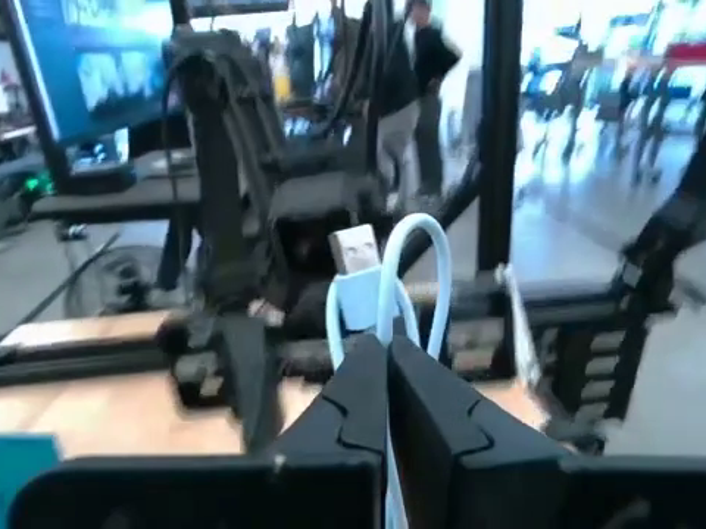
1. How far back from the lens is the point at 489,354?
24.6 cm
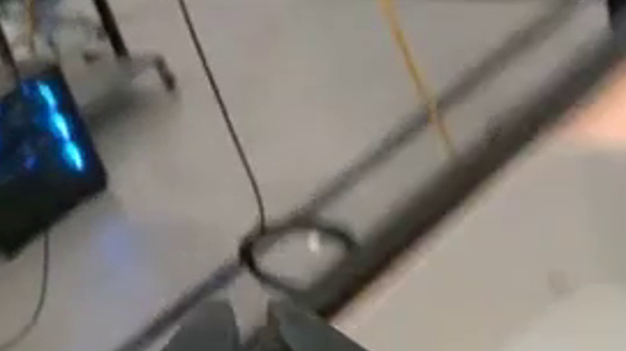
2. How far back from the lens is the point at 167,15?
401.9 cm
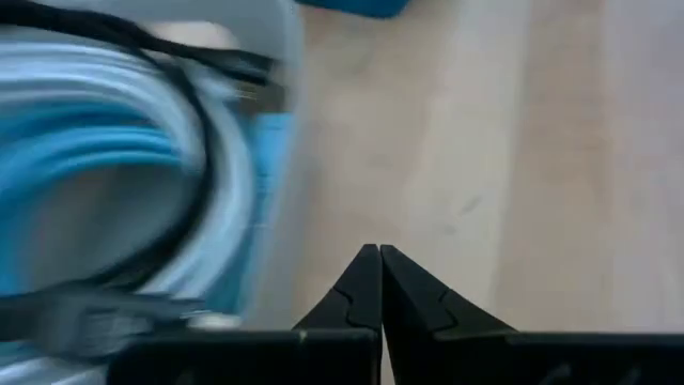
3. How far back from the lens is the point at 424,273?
8.5 cm
